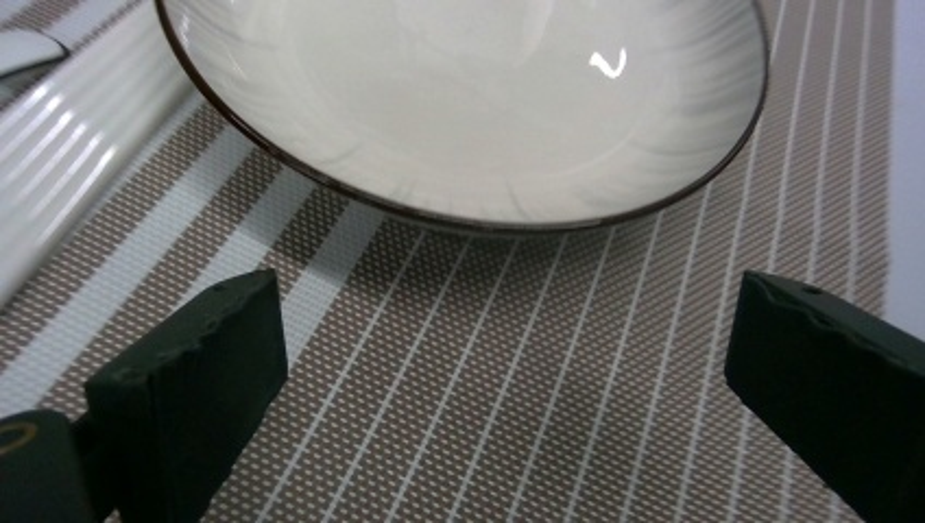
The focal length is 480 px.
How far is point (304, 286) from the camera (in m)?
0.126
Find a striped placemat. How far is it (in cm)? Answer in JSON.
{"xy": [524, 360], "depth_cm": 12.6}
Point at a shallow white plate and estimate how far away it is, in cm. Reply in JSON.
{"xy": [470, 99], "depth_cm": 15.7}
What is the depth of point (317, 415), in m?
0.114
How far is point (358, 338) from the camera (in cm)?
12.2
